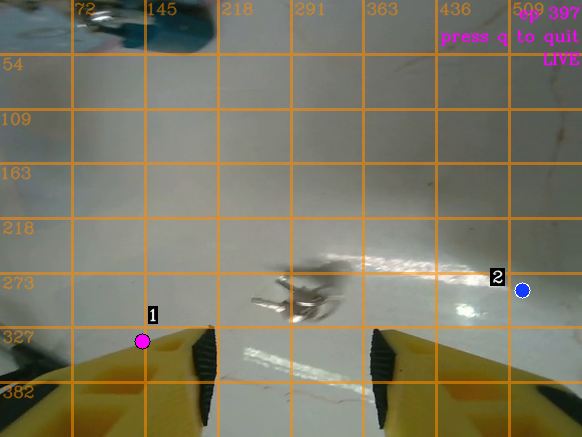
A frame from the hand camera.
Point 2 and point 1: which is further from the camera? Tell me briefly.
Between point 1 and point 2, the one that lies farther from the camera is point 1.
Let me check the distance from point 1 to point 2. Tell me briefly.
Point 2 lies at a distance from point 1 of about 9.4 inches.
